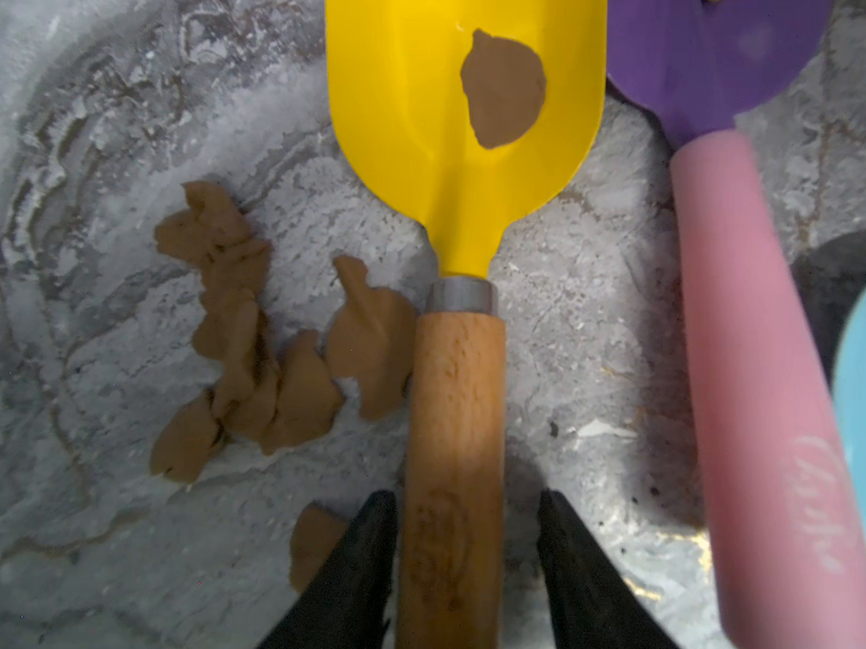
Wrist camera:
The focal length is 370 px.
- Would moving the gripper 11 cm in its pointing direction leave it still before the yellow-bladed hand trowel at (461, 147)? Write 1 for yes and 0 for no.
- 0
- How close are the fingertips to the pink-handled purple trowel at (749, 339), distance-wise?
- 7.5 cm.
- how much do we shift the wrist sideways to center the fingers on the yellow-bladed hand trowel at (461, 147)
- 0.3 cm left.
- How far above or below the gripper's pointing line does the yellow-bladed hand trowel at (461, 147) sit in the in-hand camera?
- 8.0 cm up.
